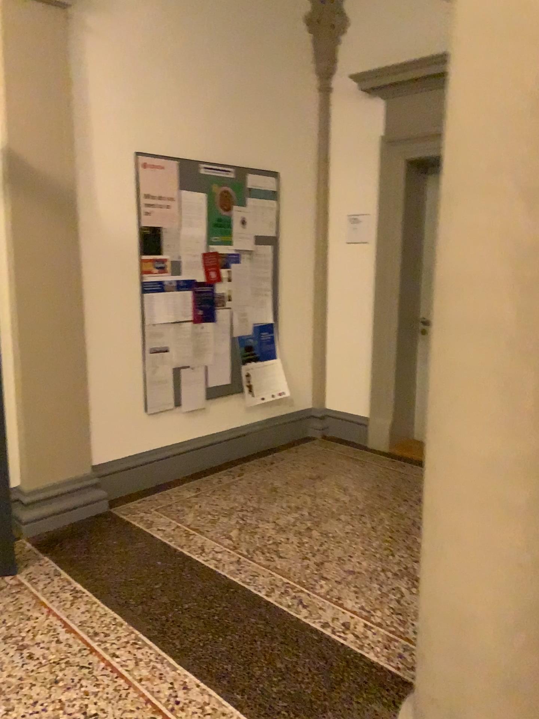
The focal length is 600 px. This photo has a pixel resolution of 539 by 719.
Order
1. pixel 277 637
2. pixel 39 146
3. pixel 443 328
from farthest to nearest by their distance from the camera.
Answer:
pixel 39 146
pixel 277 637
pixel 443 328

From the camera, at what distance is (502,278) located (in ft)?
4.18

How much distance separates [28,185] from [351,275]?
8.17 ft

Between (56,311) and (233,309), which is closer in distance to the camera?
(56,311)

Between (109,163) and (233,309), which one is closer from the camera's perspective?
(109,163)

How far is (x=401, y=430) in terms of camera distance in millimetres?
4621

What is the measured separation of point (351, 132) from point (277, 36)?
86 centimetres

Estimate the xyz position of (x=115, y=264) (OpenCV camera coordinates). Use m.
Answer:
(-0.93, -0.53, 3.63)

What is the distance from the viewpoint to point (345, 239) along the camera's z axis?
4695 millimetres

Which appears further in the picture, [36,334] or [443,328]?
[36,334]

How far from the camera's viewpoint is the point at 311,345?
4.91m

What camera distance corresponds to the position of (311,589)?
2680 mm

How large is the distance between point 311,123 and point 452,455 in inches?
151

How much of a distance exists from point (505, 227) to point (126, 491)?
3.07m

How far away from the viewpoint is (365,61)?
4344 mm

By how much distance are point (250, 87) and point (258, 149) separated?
42 centimetres

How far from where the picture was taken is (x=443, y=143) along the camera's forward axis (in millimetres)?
1335

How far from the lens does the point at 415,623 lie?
1.56 m

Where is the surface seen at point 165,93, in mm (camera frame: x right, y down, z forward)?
(-641, -1616, 3730)

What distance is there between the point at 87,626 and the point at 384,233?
322 centimetres

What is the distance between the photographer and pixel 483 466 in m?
1.35

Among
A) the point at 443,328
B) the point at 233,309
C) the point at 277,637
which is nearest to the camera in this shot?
the point at 443,328

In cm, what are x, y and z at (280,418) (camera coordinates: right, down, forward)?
(10, 53, 476)
